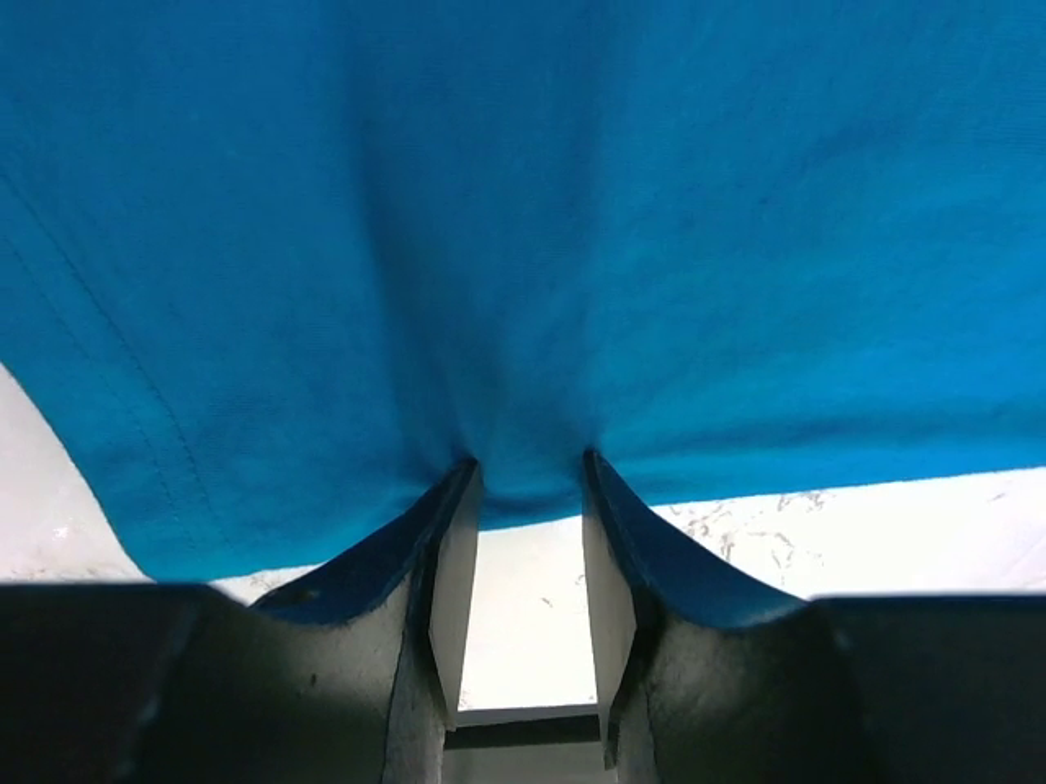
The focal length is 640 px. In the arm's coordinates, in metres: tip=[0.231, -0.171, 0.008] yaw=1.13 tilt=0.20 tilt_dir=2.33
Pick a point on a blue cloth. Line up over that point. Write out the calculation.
Blue cloth: pixel (332, 249)
Where the gripper would land: (525, 474)
Error right in the image ≈ -0.032 m
Error up in the image ≈ 0.061 m
Image right, in the arm's axes = (cos(yaw), sin(yaw)) = (cos(1.13), sin(1.13)) = (0.427, 0.904)
Image up, in the arm's axes = (-sin(yaw), cos(yaw)) = (-0.904, 0.427)
Move = error right × image right + error up × image up = -0.032 × (0.427, 0.904) + 0.061 × (-0.904, 0.427) = (-0.069, -0.003) m
New position = tip + move = (0.231, -0.171) + (-0.069, -0.003) = (0.162, -0.174) m
Length of the move = √((-0.069)² + (-0.003)²) = 0.069 m
Lined up already (within 0.02 m)? 0.069 ≥ 0.02, so no
